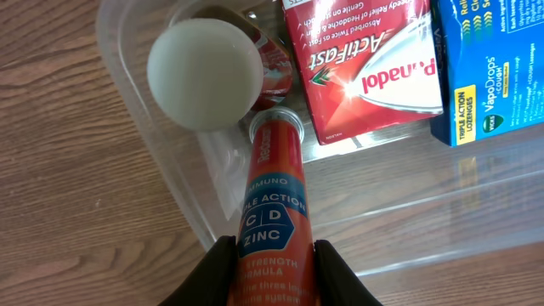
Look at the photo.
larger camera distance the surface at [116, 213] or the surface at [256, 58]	The surface at [116, 213]
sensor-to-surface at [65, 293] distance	28.0 centimetres
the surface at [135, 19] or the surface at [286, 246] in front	The surface at [286, 246]
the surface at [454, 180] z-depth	21.2 centimetres
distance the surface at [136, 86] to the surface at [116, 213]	11.6 centimetres
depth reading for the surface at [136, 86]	19.1 centimetres
